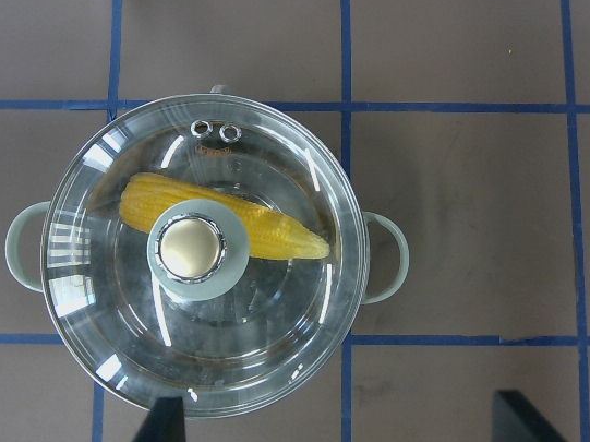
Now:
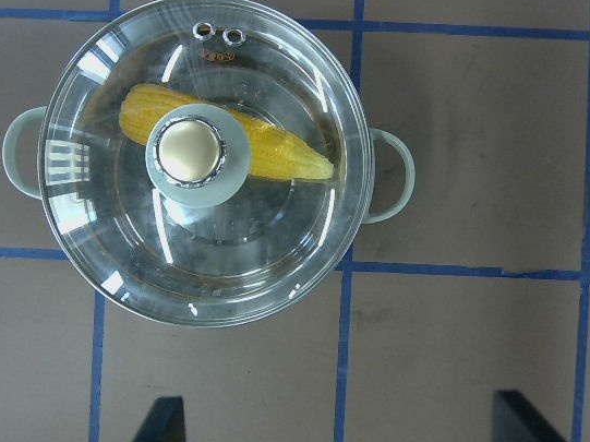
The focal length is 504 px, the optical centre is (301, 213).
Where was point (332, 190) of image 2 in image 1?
[328, 266]
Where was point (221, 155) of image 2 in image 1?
[222, 249]
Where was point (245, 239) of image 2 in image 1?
[245, 319]
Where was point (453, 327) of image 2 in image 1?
[455, 399]
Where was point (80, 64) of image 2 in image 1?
[82, 161]
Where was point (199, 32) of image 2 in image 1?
[196, 130]
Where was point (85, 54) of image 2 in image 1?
[87, 151]
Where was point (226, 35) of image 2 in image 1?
[222, 132]
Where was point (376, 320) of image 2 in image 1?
[378, 394]
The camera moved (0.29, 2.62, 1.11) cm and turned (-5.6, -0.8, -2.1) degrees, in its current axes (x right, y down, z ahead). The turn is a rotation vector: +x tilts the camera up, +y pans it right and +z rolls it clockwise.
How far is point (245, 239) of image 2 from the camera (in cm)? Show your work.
In image 1: (245, 319)
Lens distortion: small
With the camera's turn undone = (245, 319) rotated by (5.6, 0.8, 2.1) degrees = (250, 266)
Parallax in y = 266 - 239 = 27 px
Pixels from centre = 266 - 213 = 53 px
Depth = (focal length * move down - pixels from centre * move ahead) / parallax = (504 * 2.62 - 53 * 1.11) / 27 = (1320.48 - 58.83) / 27 = 1261.65 / 27 = 46.7 cm
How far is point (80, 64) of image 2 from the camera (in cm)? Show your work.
In image 1: (82, 161)
Lens distortion: small
With the camera's turn undone = (82, 161) rotated by (5.6, 0.8, 2.1) degrees = (90, 103)
Parallax in y = 103 - 64 = 39 px
Pixels from centre = 103 - 213 = -110 px
Depth = (focal length * move down - pixels from centre * move ahead) / parallax = (504 * 2.62 - (-110) * 1.11) / 39 = (1320.48 - (-122.1)) / 39 = 1442.58 / 39 = 37.0 cm
